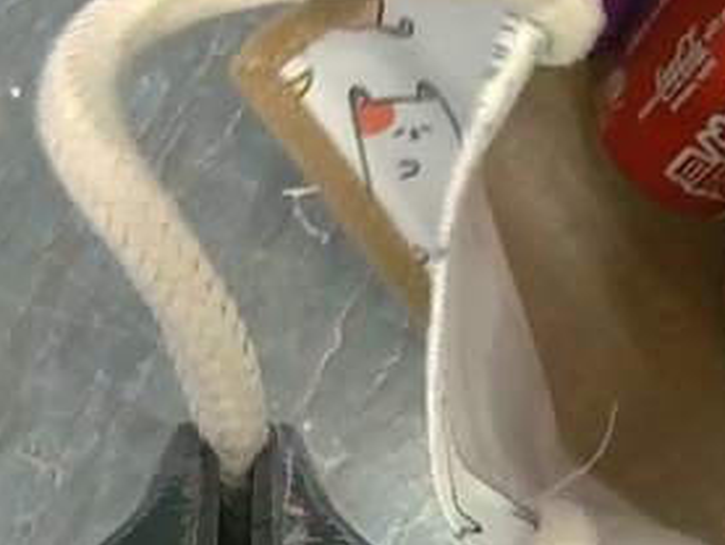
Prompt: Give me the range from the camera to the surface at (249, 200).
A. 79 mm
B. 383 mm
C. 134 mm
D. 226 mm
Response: B. 383 mm

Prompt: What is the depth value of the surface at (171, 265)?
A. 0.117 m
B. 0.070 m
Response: A. 0.117 m

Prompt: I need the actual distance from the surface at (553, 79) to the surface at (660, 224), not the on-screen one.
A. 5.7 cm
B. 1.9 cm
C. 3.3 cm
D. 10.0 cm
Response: A. 5.7 cm

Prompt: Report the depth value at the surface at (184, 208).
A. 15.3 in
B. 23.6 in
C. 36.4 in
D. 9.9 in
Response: A. 15.3 in

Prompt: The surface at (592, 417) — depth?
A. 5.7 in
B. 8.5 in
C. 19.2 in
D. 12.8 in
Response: D. 12.8 in

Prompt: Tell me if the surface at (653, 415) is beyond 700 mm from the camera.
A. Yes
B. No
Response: B. No

